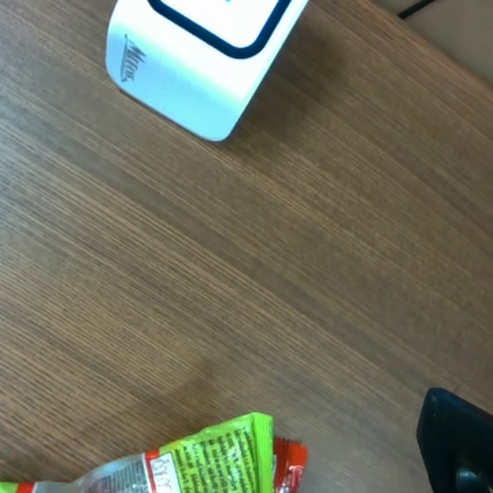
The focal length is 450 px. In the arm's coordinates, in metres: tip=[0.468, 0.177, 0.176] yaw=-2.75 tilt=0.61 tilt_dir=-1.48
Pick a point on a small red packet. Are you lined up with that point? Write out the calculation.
Small red packet: at (289, 452)
Where the gripper would land if it went straight down: (144, 345)
Error right in the image ≈ 0.092 m
Error up in the image ≈ -0.066 m
Image right, in the arm's axes = (cos(yaw), sin(yaw)) = (cos(-2.75), sin(-2.75)) = (-0.924, -0.382)
Image up, in the arm's axes = (-sin(yaw), cos(yaw)) = (0.382, -0.924)
Move = error right · image right + error up · image up = 0.092 · (-0.924, -0.382) + (-0.066) · (0.382, -0.924) = (-0.110, 0.026) m
Target = tip + move = (0.468, 0.177) + (-0.110, 0.026) = (0.358, 0.203) m
Distance to move = √((-0.110)² + 0.026²) = 0.113 m
Lined up (within 0.02 m)? 0.113 ≥ 0.02, so no
